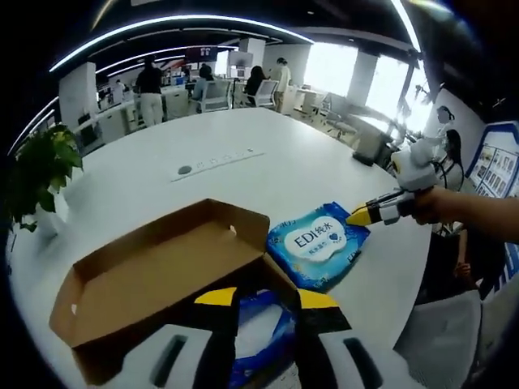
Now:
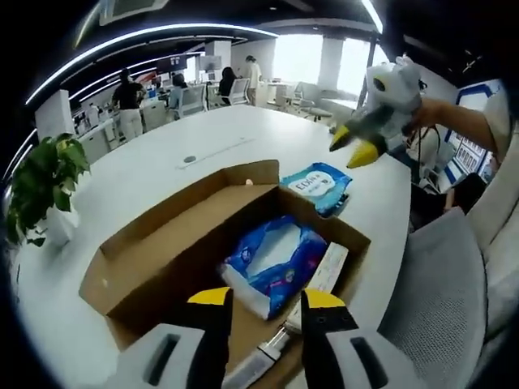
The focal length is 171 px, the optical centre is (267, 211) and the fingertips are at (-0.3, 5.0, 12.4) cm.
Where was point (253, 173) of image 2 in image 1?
[240, 220]
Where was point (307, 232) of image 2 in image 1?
[285, 327]
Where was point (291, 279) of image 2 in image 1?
[250, 375]
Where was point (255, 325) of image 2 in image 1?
out of view
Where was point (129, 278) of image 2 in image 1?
[98, 317]
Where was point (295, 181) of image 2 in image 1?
[296, 232]
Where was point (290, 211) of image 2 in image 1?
[275, 286]
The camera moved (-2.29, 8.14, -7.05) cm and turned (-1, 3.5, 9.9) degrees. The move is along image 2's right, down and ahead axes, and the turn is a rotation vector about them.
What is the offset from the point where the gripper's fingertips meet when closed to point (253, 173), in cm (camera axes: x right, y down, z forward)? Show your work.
In image 1: (240, 220)
Lens distortion: small
Without the rotation = (240, 220) rotated by (1, -3.5, -9.9) degrees = (231, 223)
Parallax in y = 223 - 173 = 50 px
Pixels from centre = 223 - 211 = 12 px
Depth = (focal length × move down - pixels from centre × move ahead) / parallax = (171 × 8.14 - 12 × (-7.05)) / 50 = (1391.94 - (-84.6)) / 50 = 1476.54 / 50 = 29.5 cm
Right of the camera ≈ -2.5 cm
Down from the camera ≈ -6.8 cm
From the fingertips = (right, down, depth) - fingertips = (-2.5, -6.8, 29.5) - (-0.3, 5.0, 12.4) = (-2.2, -11.8, 17.1) cm
Between the fingers? no
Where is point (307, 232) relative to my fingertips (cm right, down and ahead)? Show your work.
In image 1: (285, 327)
Lens distortion: too large to triangulate
Depth ≈ 22.4 cm
Right of the camera ≈ 5.4 cm
Down from the camera ≈ 2.9 cm
From the fingertips = (right, down, depth) - fingertips = (5.4, 2.9, 22.4) - (-0.3, 5.0, 12.4) = (5.7, -2.1, 10.0) cm
Between the fingers? no
